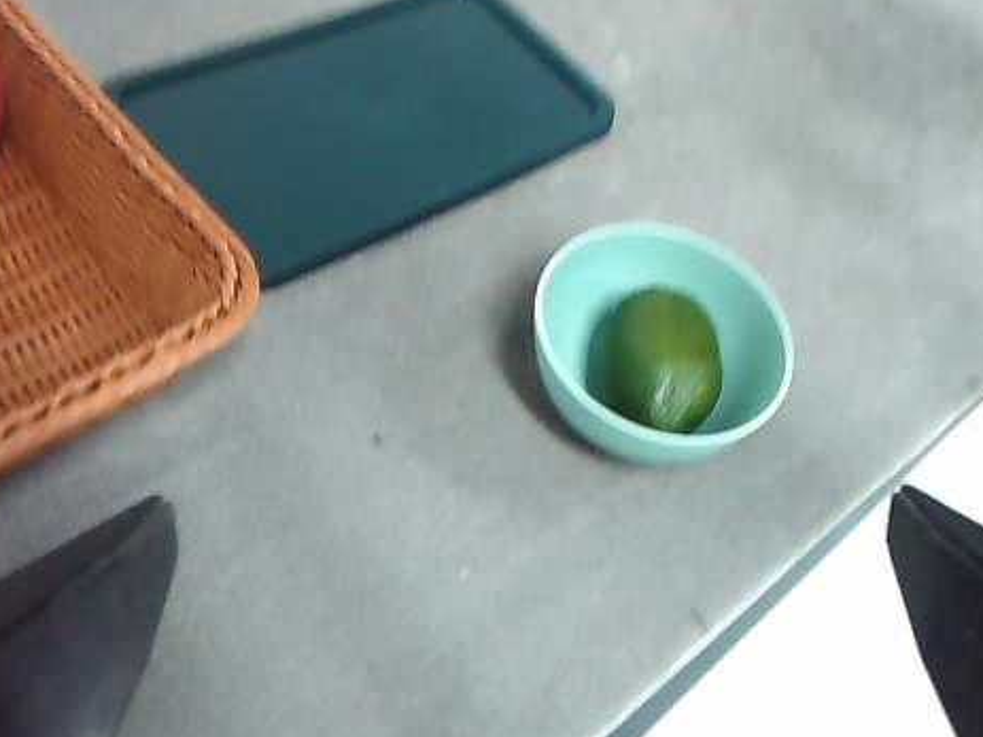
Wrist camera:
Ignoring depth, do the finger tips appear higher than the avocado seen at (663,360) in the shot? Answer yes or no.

No.

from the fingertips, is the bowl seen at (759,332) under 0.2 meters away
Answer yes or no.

No.

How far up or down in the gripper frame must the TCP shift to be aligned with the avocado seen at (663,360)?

0.113 meters down.

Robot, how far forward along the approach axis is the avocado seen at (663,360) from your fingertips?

0.291 meters.

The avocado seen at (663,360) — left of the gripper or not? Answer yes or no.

No.

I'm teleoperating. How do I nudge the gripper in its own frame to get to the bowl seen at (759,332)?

0.106 meters right, then 0.111 meters down, then 0.319 meters forward.

